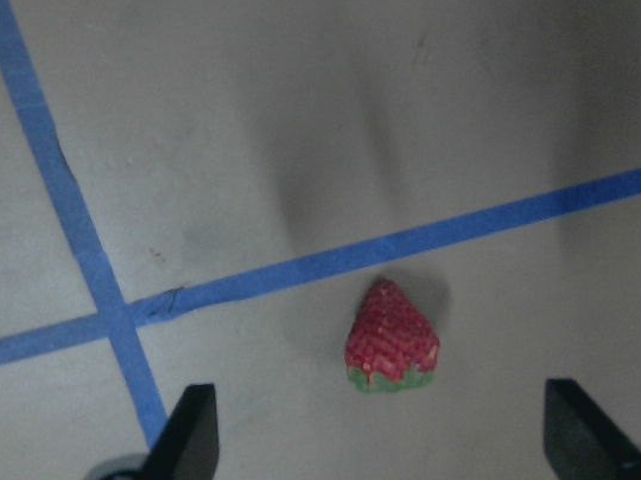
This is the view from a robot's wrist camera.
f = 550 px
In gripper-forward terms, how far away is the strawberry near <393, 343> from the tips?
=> ~1.8 cm
